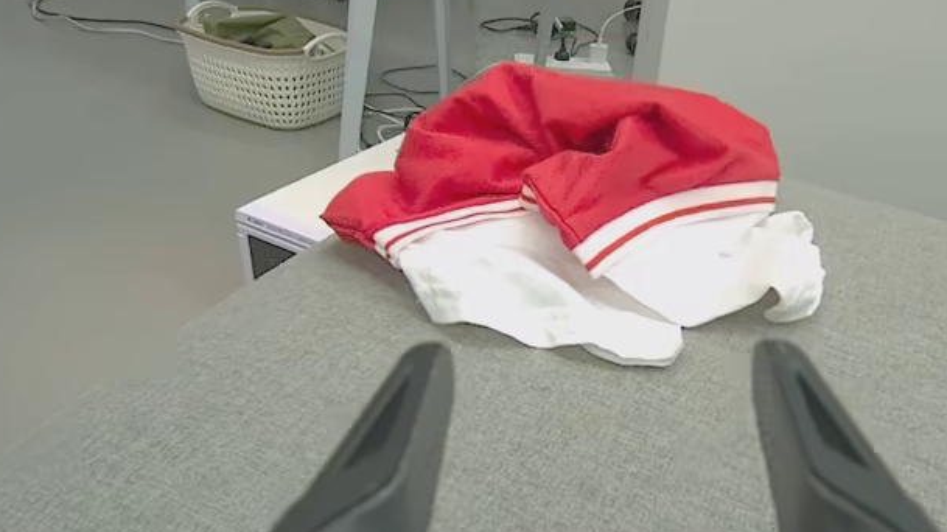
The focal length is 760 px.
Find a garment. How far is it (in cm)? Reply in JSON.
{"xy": [565, 213], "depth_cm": 32.9}
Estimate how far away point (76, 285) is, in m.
0.986
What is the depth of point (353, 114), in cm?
117.7
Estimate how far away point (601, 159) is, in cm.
34.4
